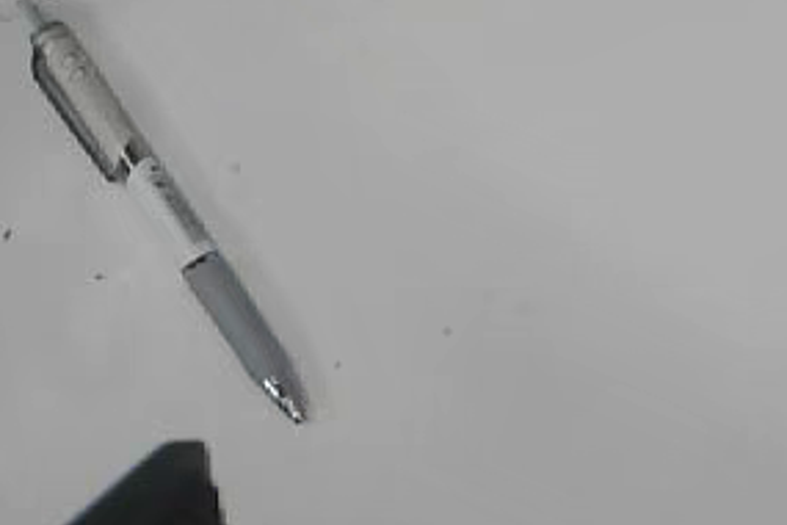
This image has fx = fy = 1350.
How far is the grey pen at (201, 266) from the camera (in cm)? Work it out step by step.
Actual size ≈ 14.9 cm
Edge pixels: (20, 8), (305, 415)
Apparent size = √((305 − 20)² + (415 − 8)²) = 497 px
Depth = focal length × actual size ÷ apparent size = 1350 × 14.9 ÷ 497 = 40.5 cm
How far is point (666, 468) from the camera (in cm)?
39.9
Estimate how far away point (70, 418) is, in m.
0.39
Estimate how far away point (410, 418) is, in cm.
39.8
